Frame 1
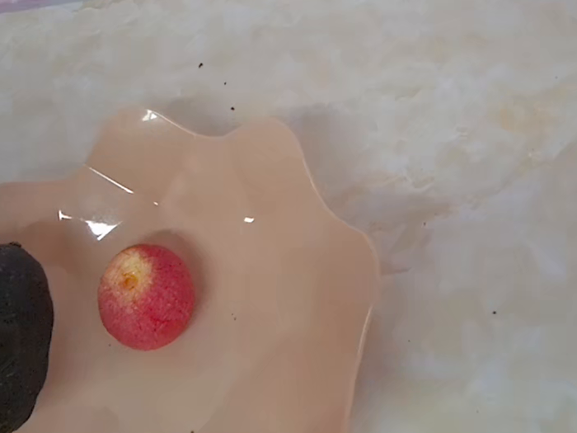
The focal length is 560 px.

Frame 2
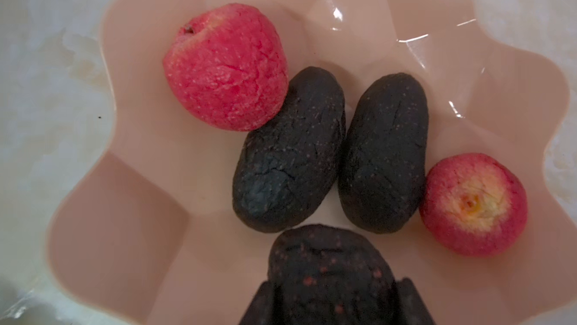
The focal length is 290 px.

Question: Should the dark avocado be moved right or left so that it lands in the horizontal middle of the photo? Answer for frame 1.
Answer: right

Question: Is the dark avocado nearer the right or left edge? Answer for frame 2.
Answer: right

